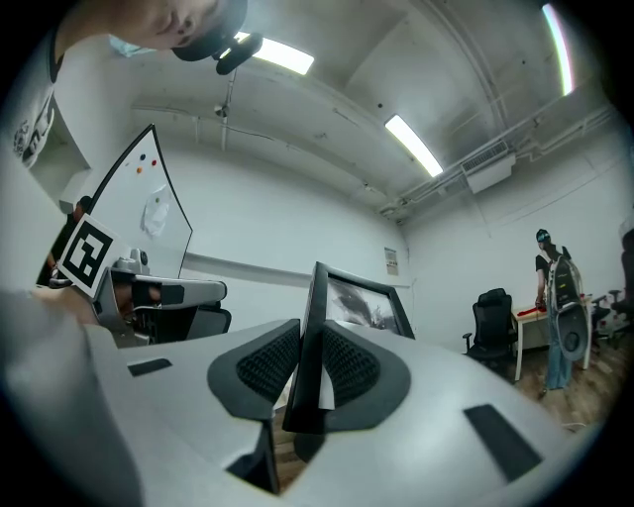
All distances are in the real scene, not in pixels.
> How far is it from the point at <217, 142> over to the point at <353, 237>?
The distance from the point at <217, 142> to the point at <353, 237> is 2.49 m.
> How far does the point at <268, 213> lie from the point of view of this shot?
The camera is separated from the point at <268, 213> by 1.76 m.
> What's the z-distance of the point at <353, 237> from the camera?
From where the picture was taken, the point at <353, 237> is about 2.37 m away.
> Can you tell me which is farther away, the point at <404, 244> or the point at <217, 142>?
As for the point at <404, 244> and the point at <217, 142>, the farther away is the point at <404, 244>.
